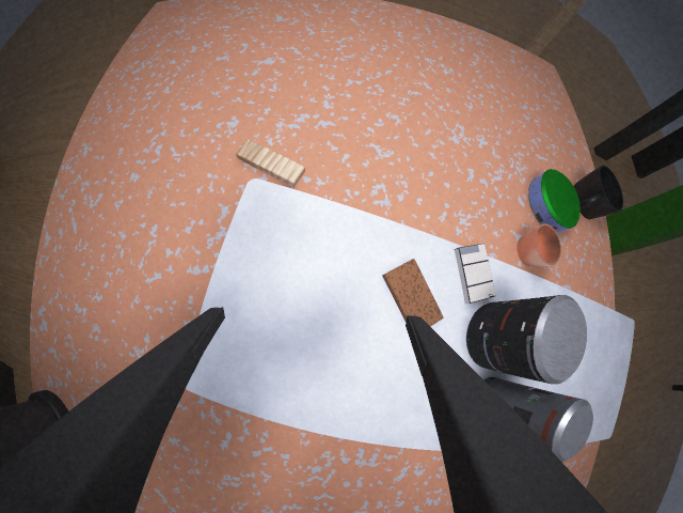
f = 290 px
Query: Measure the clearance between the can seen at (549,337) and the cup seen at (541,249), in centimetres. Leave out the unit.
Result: 5.9
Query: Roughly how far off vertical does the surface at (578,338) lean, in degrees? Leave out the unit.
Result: 90
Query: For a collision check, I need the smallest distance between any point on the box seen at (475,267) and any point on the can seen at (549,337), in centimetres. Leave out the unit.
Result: 0.5
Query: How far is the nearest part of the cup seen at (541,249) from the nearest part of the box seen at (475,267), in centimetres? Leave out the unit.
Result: 5.6
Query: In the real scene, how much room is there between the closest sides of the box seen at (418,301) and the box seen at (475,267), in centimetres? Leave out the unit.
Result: 3.4
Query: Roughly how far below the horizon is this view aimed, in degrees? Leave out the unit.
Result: 77
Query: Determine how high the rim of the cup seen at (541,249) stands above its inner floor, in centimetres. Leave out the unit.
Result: 3.6
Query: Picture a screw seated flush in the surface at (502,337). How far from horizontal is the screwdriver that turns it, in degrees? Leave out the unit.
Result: 0
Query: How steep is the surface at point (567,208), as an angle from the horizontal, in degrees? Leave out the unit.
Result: 0
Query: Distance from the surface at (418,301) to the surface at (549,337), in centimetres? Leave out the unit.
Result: 12.7
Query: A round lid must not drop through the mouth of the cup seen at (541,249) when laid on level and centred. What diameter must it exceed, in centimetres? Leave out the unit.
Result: 4.5
